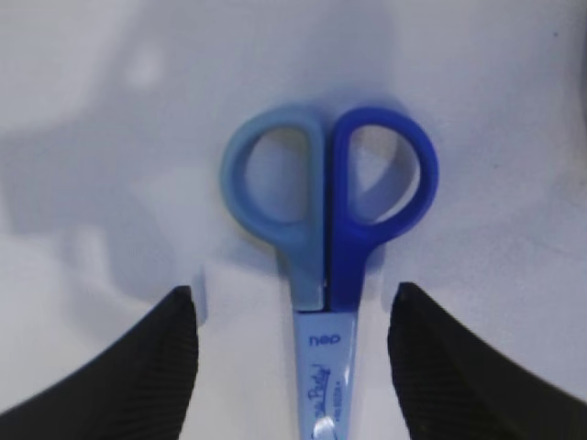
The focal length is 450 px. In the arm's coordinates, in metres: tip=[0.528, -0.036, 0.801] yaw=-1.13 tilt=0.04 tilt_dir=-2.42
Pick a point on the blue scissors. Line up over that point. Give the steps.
Blue scissors: at (325, 247)
Spot straight below the gripper: (290, 295)
Gap right in the picture ≈ 0.010 m
Gap up in the picture ≈ 0.013 m
Picture right, in the arm's axes = (cos(yaw), sin(yaw)) = (cos(-1.13), sin(-1.13)) = (0.427, -0.904)
Picture up, in the arm's axes = (-sin(yaw), cos(yaw)) = (0.904, 0.427)
Move = gap right × picture right + gap up × picture up = 0.010 × (0.427, -0.904) + 0.013 × (0.904, 0.427) = (0.016, -0.003) m
Goal = tip + move = (0.528, -0.036) + (0.016, -0.003) = (0.544, -0.039) m
Distance to move = √(0.016² + (-0.003)²) = 0.016 m
Lined up before moving (within 0.02 m)? 0.016 < 0.02, so yes
